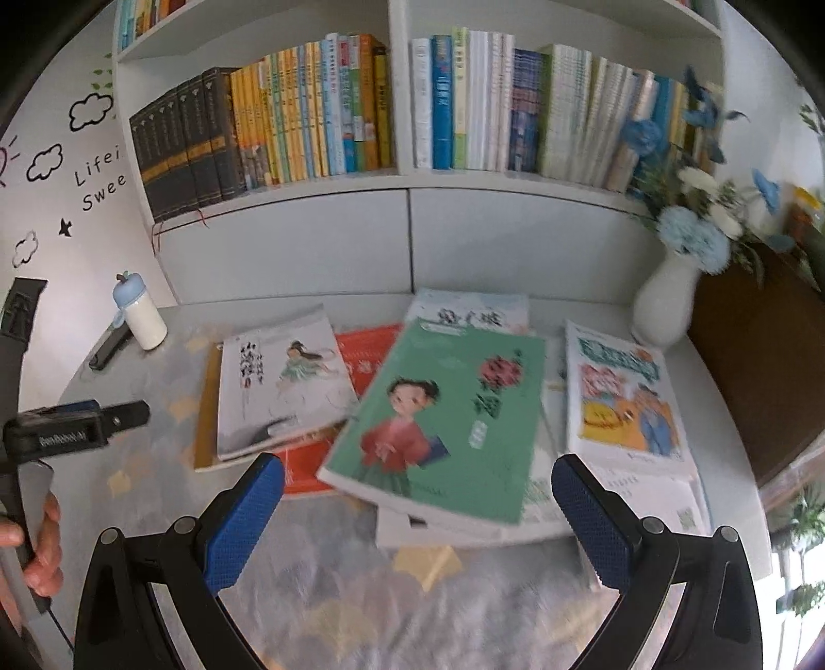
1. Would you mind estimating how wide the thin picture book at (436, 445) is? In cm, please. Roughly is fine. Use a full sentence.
The real width of the thin picture book at (436, 445) is roughly 17 cm.
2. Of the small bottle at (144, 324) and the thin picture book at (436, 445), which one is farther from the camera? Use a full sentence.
Between the small bottle at (144, 324) and the thin picture book at (436, 445), the one that lies farther from the camera is the small bottle.
